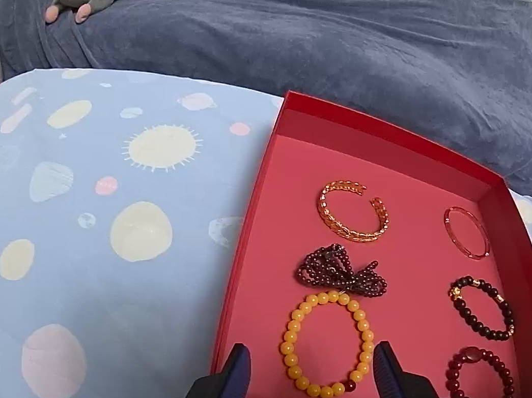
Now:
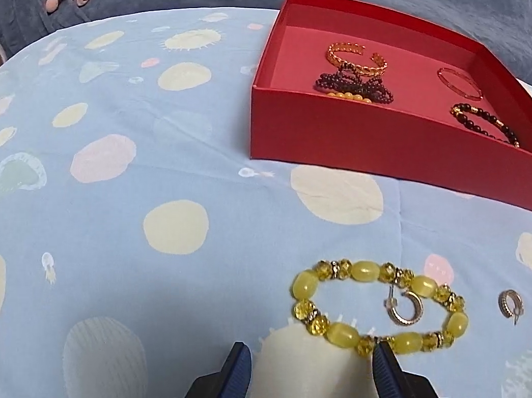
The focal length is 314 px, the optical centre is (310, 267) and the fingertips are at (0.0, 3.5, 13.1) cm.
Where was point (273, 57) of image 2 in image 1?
[252, 214]
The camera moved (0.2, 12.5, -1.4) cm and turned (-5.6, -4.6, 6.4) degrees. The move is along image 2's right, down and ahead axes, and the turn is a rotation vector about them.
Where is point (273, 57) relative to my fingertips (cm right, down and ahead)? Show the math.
Match in image 1: (252, 214)
Lens distortion: too large to triangulate
Estimated depth ≈ 20.3 cm
Right of the camera ≈ -2.8 cm
Down from the camera ≈ -16.3 cm
From the fingertips = (right, down, depth) − fingertips = (-2.8, -16.3, 20.3) − (0.0, 3.5, 13.1) = (-2.8, -19.8, 7.2) cm
Between the fingers? no
